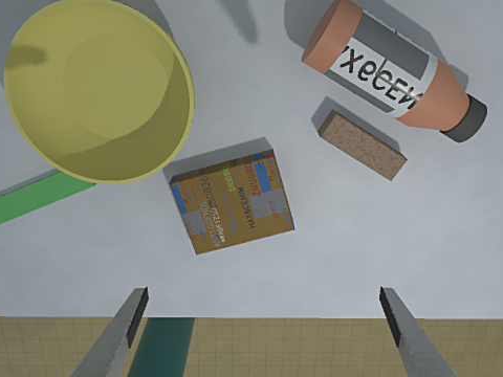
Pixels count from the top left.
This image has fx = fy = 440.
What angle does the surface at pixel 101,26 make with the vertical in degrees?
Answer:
~53°
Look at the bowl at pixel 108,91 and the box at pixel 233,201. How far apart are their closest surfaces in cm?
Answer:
~2.0 cm
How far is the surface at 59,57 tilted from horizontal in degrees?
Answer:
~36°
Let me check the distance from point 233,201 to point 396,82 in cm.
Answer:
~13.7 cm
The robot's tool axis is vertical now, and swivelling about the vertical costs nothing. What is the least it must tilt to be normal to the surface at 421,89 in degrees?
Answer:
~2°
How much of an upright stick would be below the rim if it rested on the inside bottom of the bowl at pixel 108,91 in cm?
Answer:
~3.3 cm
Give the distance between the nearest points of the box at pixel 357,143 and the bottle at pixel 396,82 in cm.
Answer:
~1.8 cm
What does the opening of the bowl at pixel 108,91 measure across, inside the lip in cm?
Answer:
~10.7 cm
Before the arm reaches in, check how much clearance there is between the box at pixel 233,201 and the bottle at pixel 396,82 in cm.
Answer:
~6.4 cm
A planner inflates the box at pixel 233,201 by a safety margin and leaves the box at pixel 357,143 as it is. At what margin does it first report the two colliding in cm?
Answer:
~3.4 cm
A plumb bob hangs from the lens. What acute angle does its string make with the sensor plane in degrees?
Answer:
~69°
